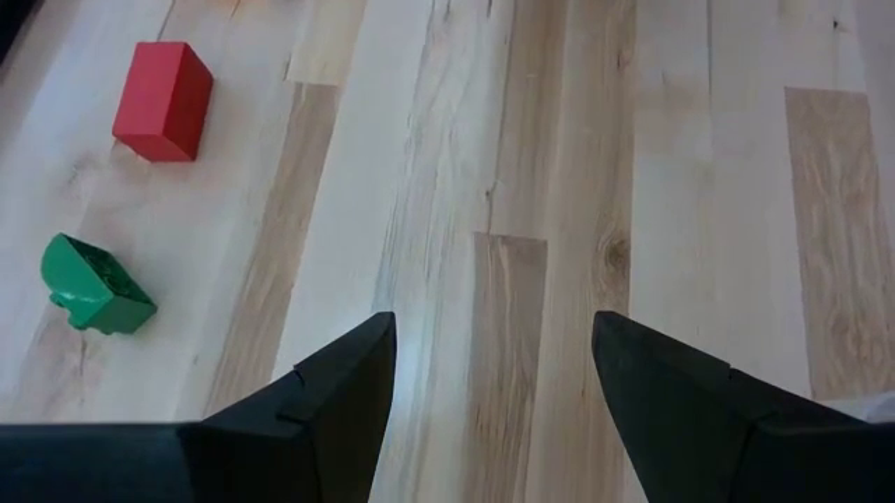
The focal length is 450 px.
Distance of the red block located at (162, 99) from the gripper fingertips? Answer: Around 238 mm
Give the straight-line distance between the green block located at (95, 285) and the tool tip. Answer: Around 204 mm
